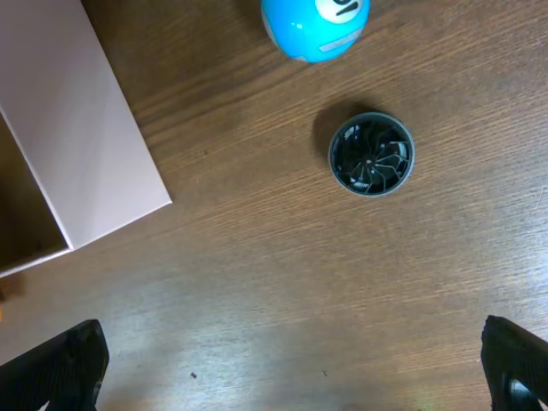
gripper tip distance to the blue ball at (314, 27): 160 mm.
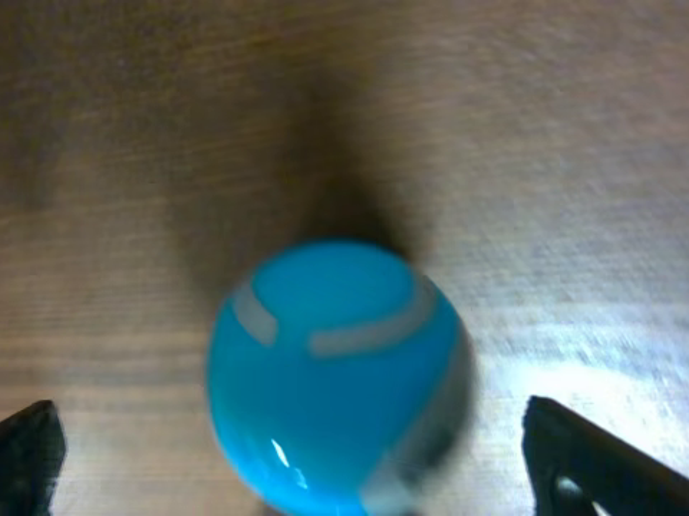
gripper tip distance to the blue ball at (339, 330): 25 mm.
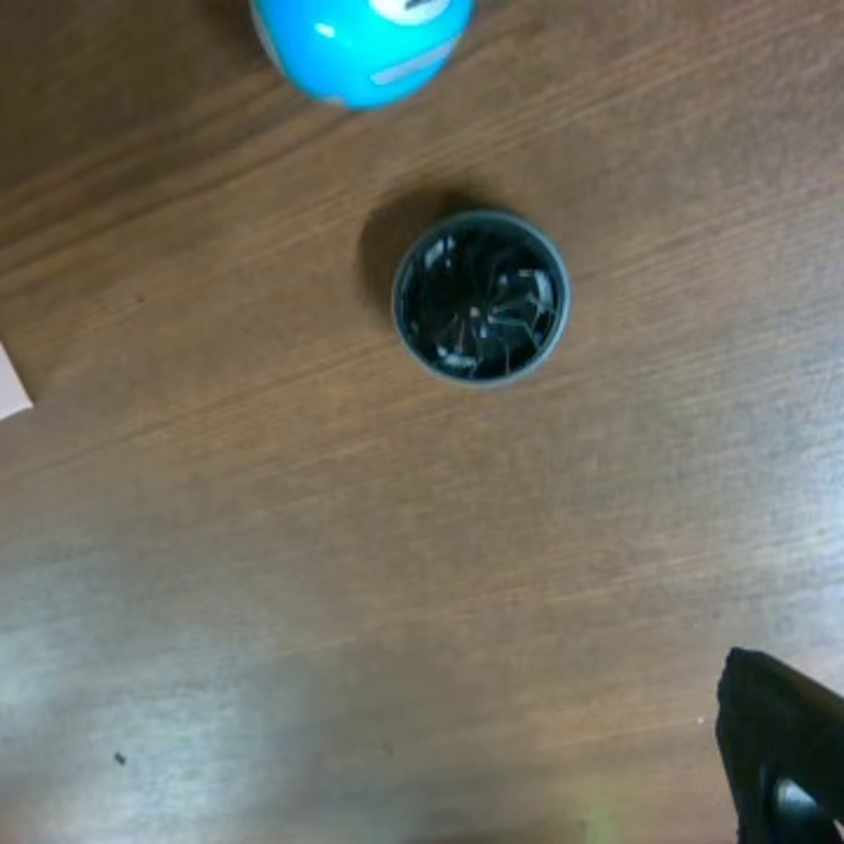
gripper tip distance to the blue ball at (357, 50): 162 mm.
